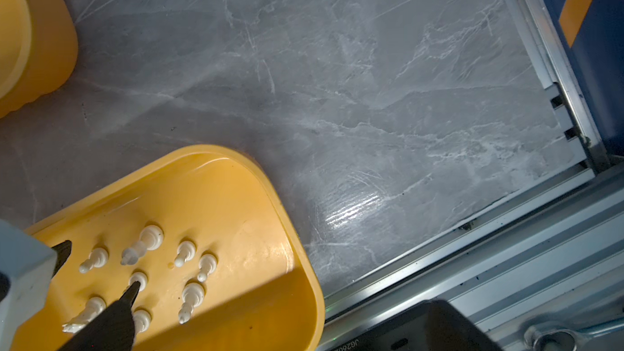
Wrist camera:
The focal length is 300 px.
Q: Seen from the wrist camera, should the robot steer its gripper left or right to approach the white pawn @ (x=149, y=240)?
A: Left.
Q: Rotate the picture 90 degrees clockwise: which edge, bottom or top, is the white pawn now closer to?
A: Top.
